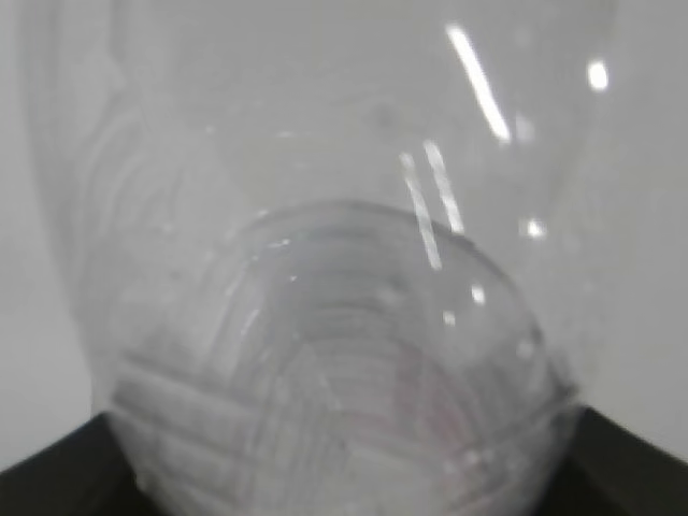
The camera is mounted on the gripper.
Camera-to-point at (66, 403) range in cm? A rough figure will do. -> 38
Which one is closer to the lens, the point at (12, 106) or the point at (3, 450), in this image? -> point at (3, 450)
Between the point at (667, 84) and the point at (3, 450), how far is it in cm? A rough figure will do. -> 47
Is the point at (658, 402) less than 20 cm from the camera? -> No.
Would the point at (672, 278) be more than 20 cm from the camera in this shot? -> Yes.
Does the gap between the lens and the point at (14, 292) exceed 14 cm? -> Yes.
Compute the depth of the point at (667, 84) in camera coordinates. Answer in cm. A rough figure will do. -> 34
